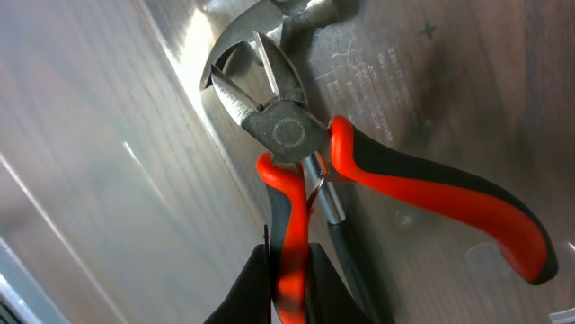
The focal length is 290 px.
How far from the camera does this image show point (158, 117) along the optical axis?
16.4 centimetres

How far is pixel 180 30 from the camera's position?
0.466 ft

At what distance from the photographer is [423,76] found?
0.122 meters

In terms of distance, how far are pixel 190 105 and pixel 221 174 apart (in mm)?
41

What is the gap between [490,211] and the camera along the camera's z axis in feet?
0.268

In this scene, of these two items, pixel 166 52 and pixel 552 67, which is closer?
pixel 552 67

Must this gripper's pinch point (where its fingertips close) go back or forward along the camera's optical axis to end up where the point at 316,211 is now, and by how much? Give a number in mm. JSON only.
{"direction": "forward", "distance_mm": 65}

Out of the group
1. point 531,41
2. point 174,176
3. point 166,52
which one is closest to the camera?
point 531,41

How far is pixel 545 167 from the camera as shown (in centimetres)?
12.2

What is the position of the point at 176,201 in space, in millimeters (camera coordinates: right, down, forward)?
(-69, 26, 184)

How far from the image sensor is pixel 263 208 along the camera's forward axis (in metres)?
0.169

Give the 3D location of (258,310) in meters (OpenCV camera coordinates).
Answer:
(-0.006, 0.031, 0.061)

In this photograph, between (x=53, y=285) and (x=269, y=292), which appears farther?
(x=53, y=285)

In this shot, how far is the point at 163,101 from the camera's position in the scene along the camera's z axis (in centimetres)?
16.0

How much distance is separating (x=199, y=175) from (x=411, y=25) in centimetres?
13.1

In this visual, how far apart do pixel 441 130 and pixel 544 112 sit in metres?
0.037

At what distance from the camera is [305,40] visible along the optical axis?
0.129 metres

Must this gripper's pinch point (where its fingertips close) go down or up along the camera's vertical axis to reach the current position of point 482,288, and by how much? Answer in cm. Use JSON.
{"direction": "down", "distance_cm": 3.2}

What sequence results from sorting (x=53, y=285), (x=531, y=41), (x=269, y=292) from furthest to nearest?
1. (x=53, y=285)
2. (x=531, y=41)
3. (x=269, y=292)

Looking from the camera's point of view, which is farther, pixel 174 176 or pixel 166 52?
pixel 174 176

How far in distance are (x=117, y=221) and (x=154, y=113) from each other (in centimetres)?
9.4

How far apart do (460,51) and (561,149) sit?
0.058 metres

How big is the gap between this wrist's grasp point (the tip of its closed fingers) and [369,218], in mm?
74

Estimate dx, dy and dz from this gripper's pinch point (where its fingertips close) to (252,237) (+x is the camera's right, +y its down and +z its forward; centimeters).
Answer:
(-2.0, 1.2, 8.4)

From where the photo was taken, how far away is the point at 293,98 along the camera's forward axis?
0.285 ft

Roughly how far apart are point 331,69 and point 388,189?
0.225 ft

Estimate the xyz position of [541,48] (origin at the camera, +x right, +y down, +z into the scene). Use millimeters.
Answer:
(96, -42, 108)
